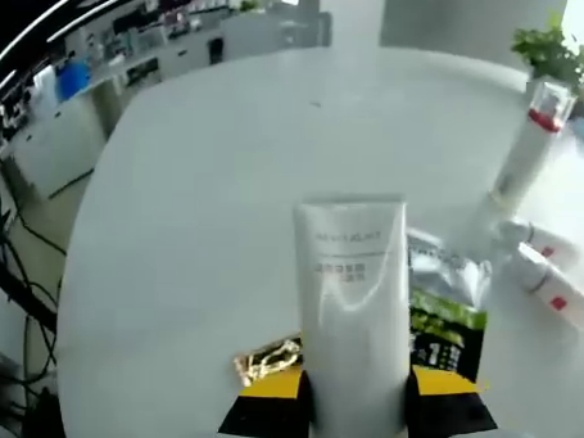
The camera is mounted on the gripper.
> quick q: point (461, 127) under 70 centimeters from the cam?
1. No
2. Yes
2. Yes
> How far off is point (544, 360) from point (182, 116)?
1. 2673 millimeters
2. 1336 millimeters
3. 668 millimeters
3. 668 millimeters
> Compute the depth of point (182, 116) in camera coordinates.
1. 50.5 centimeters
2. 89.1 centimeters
1. 50.5 centimeters
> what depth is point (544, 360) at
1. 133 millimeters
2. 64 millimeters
1. 133 millimeters
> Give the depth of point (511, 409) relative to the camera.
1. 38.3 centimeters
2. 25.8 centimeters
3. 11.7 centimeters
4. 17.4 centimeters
3. 11.7 centimeters
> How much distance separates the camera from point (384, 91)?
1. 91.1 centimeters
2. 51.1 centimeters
2. 51.1 centimeters
